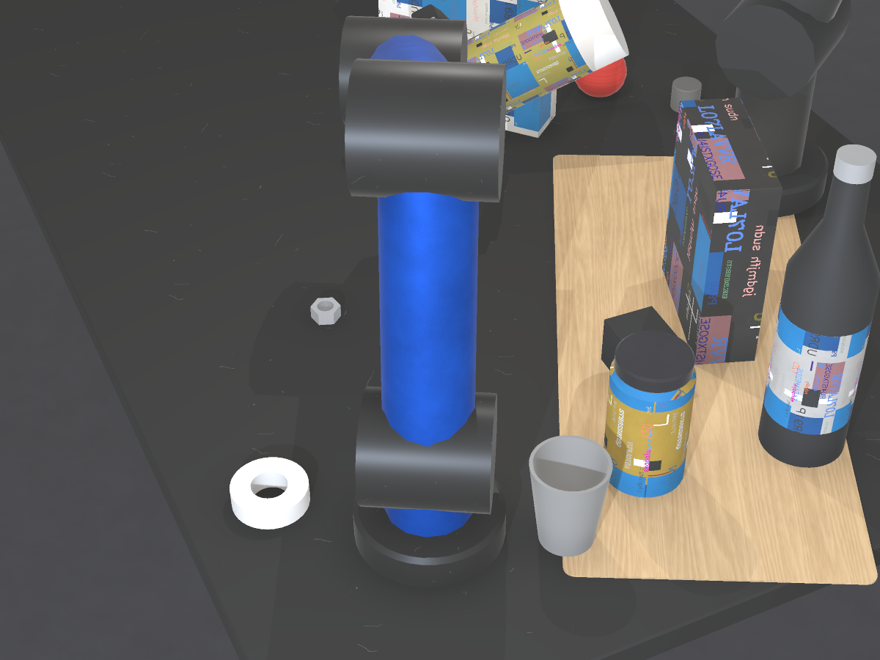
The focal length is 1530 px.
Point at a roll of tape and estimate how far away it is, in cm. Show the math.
Location: (271, 507)
Edges: (230, 497), (309, 488)
Size in pixels = √((309 - 230)² + (497 - 488)²) = 80 px
Real size ≈ 6.7 cm
Distance = focal length × real size / size in pixels = 1530 × 6.7 / 80 = 128.1 cm
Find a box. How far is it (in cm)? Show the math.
Location: (720, 229)
Edges: (707, 363), (736, 97)
Size in pixels = √((736 - 707)² + (363 - 97)²) = 268 px
Real size ≈ 25.0 cm
Distance = focal length × real size / size in pixels = 1530 × 25.0 / 268 = 142.7 cm
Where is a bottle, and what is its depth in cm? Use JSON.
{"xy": [823, 325], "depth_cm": 123.7}
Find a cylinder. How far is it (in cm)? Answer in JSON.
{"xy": [684, 91], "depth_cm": 177.2}
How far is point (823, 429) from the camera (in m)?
1.309
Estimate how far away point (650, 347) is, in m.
1.254
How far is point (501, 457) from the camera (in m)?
1.355
